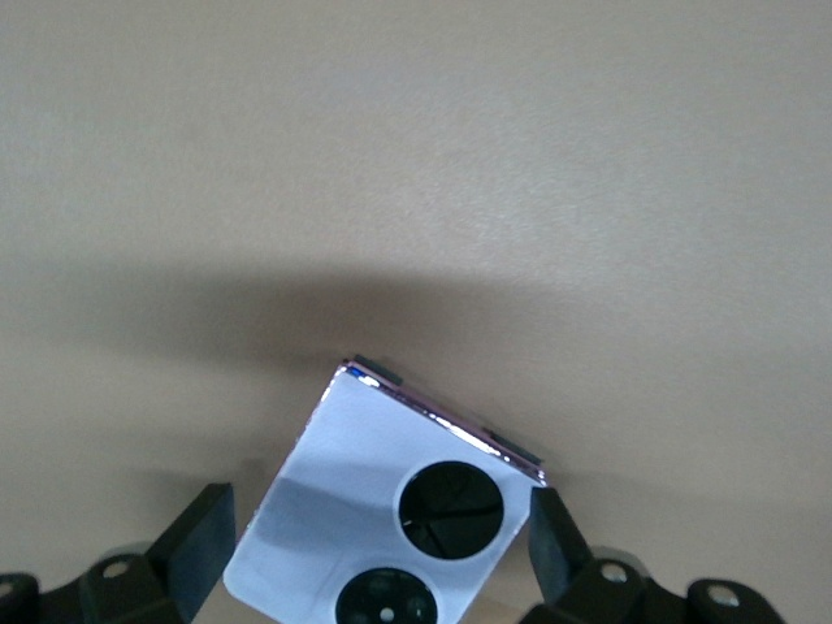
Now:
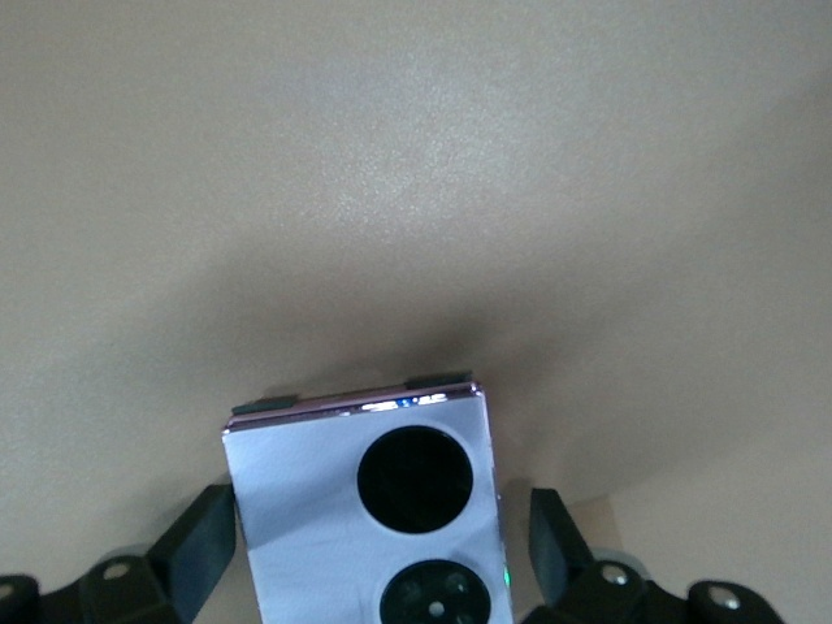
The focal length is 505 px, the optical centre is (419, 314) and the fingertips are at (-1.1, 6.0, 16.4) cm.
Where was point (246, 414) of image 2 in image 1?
[364, 366]
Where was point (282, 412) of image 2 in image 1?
[393, 387]
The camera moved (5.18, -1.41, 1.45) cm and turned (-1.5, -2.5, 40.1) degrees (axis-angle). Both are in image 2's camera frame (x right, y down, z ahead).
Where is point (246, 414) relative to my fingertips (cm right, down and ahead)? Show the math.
Match in image 1: (364, 366)
Lens distortion: small
Without the rotation = (364, 366) rotated by (1.5, 2.5, -40.1) degrees = (426, 369)
Disparity in x = 426 − 246 = 180 px
Pixels from centre = 426 − 419 = 7 px
Depth = (focal length × move right − pixels from centre × move ahead) / disparity = (505 × 5.18 − 7 × 1.45) / 180 = (2615.9 − 10.15) / 180 = 2605.75 / 180 = 14.5 cm
Right of the camera = (x − centre x) × depth / focal length = (246 − 419) × 14.5 / 505 = -5.0 cm
Down from the camera = (y − centre y) × depth / focal length = (414 − 314) × 14.5 / 505 = 2.9 cm
Offset = (right, down, depth) − fingertips = (-5.0, 2.9, 14.5) − (-1.1, 6.0, 16.4) = (-3.9, -3.1, -1.9) cm
Is that point where the fingertips would close? no
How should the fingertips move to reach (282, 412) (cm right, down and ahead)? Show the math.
Match in image 1: (393, 387)
Lens distortion: small
Without the rotation = (393, 387) rotated by (1.5, 2.5, -40.1) degrees = (462, 367)
Disparity in x = 462 − 282 = 180 px
Pixels from centre = 462 − 419 = 43 px
Depth = (focal length × move right − pixels from centre × move ahead) / disparity = (505 × 5.18 − 43 × 1.45) / 180 = (2615.9 − 62.35) / 180 = 2553.55 / 180 = 14.2 cm
Right of the camera = (x − centre x) × depth / focal length = (282 − 419) × 14.2 / 505 = -3.9 cm
Down from the camera = (y − centre y) × depth / focal length = (412 − 314) × 14.2 / 505 = 2.8 cm
Offset = (right, down, depth) − fingertips = (-3.9, 2.8, 14.2) − (-1.1, 6.0, 16.4) = (-2.8, -3.2, -2.2) cm
Is that point where the fingertips would close? no
